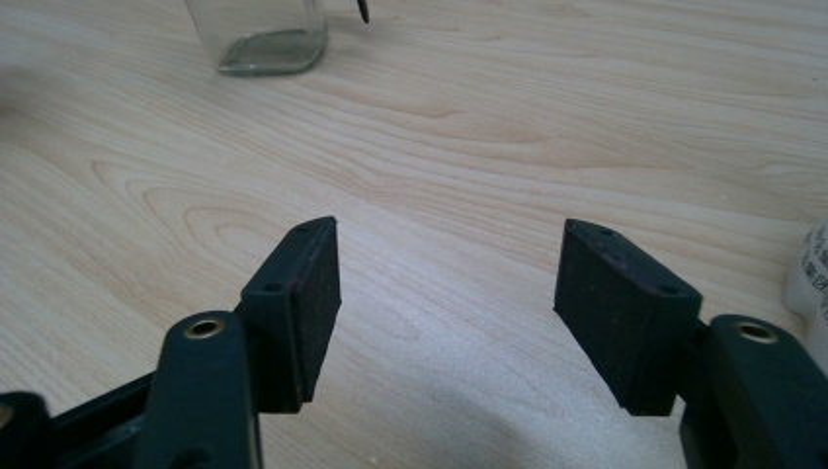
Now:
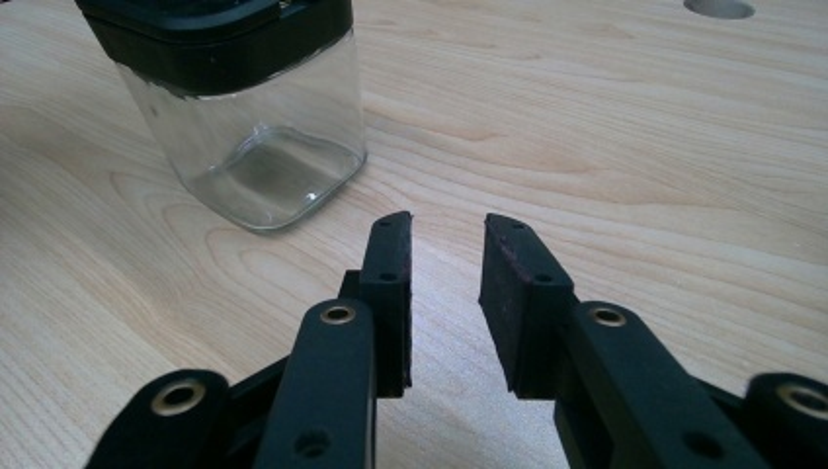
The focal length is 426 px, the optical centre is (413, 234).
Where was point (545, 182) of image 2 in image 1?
[500, 152]
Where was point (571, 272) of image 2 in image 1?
[519, 230]
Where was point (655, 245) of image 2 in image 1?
[597, 203]
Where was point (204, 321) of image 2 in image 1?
[184, 288]
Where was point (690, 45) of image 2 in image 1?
[642, 21]
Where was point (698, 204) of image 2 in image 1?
[638, 165]
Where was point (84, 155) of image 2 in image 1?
[67, 147]
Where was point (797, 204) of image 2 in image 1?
[728, 161]
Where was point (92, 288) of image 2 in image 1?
[80, 265]
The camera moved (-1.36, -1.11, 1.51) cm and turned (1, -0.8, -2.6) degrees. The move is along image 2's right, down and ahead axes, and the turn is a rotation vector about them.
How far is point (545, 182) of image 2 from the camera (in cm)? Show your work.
Match in image 1: (500, 152)
Lens distortion: small
Corrected for the turn = (500, 152) rotated by (-1, 0.8, 2.6) degrees = (509, 164)
Shift in x = 509 - 545 = -36 px
Pixels from centre = 509 - 413 = 96 px
Depth = (focal length * move right - pixels from centre * move ahead) / shift = (426 * (-1.36) - 96 * 1.51) / (-36) = (-579.36 - 144.96) / (-36) = -724.32 / (-36) = 20.1 cm
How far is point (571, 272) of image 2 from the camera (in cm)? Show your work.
Match in image 1: (519, 230)
Lens distortion: small
Corrected for the turn = (519, 230) rotated by (-1, 0.8, 2.6) degrees = (525, 242)
Shift in x = 525 - 571 = -46 px
Pixels from centre = 525 - 413 = 112 px
Depth = (focal length * move right - pixels from centre * move ahead) / shift = (426 * (-1.36) - 112 * 1.51) / (-46) = (-579.36 - 169.12) / (-46) = -748.48 / (-46) = 16.3 cm
